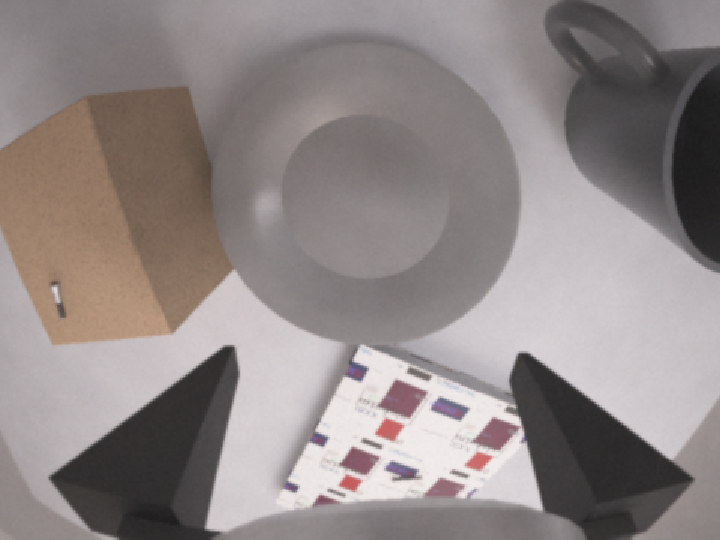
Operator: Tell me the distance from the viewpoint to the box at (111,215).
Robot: 145 mm
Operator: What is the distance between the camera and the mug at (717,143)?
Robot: 140 mm
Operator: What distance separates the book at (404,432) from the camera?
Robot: 254 mm
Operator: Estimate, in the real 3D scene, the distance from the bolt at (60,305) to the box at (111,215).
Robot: 59 mm
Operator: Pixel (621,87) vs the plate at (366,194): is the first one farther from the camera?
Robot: No
